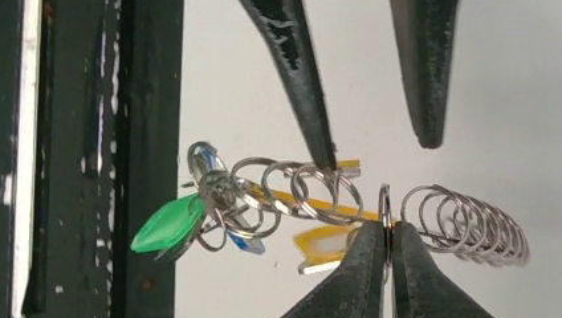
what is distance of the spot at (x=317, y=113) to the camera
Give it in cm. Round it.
13 cm

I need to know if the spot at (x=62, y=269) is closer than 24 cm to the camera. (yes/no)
no

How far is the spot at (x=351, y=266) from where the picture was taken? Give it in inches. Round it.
4 in

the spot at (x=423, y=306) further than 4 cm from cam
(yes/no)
yes

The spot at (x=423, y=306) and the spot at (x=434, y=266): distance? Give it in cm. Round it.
2 cm

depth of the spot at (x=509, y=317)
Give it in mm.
433 mm

